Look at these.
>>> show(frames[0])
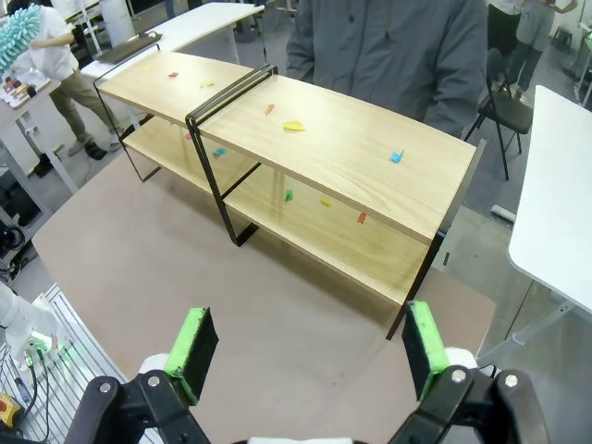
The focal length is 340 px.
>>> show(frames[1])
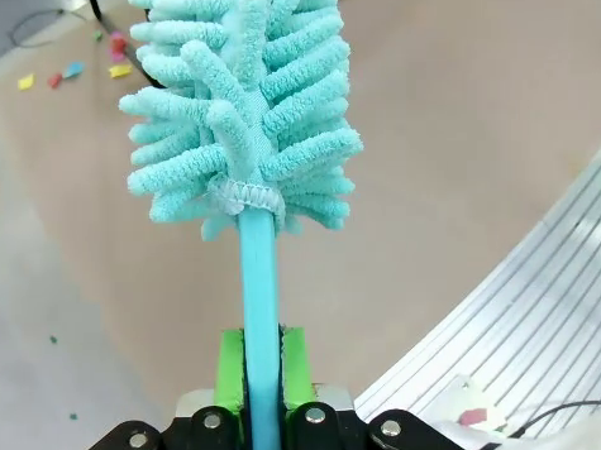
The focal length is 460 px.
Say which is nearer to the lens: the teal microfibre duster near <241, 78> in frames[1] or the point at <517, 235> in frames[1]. teal microfibre duster near <241, 78> in frames[1]
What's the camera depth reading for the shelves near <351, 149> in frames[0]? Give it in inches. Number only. 17.8
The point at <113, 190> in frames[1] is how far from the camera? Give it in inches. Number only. 18.8
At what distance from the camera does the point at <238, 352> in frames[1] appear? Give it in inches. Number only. 5.3
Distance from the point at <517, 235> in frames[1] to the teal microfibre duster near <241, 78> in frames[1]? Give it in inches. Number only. 19.4
